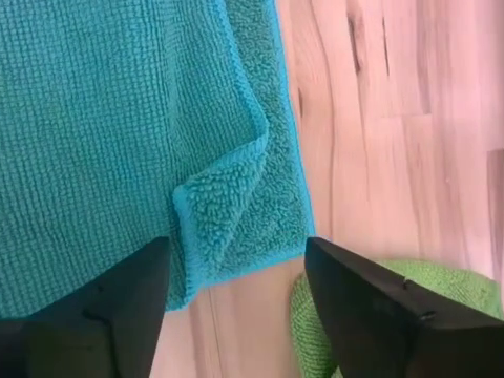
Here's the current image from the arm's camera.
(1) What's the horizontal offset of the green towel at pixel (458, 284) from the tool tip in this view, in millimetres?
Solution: It comes to 123 millimetres to the right.
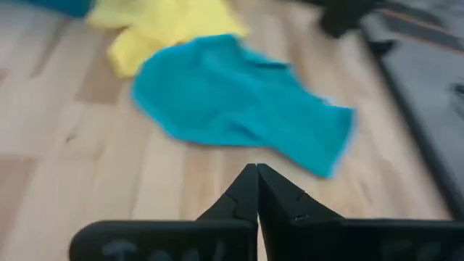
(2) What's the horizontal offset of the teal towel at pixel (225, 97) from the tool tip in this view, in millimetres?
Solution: It comes to 22 millimetres to the left.
